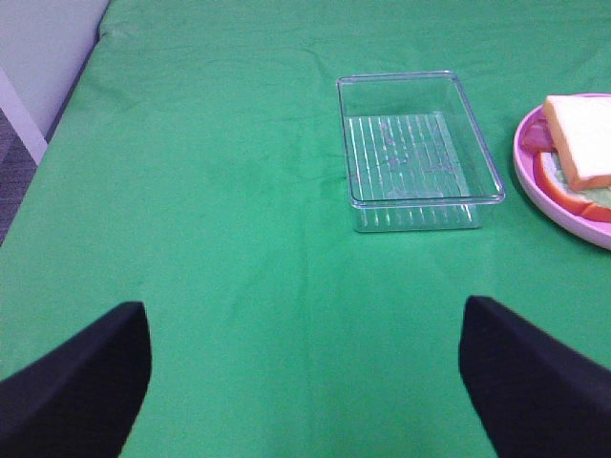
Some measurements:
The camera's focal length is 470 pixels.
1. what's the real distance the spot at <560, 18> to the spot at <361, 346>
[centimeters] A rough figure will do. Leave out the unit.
60
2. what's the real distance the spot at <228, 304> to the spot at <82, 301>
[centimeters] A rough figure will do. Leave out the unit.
12
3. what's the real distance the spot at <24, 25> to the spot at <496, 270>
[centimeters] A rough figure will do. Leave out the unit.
56
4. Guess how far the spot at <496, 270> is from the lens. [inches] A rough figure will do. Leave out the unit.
16
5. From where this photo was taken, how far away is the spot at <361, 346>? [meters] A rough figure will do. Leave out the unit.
0.37
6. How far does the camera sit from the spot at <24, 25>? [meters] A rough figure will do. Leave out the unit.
0.54
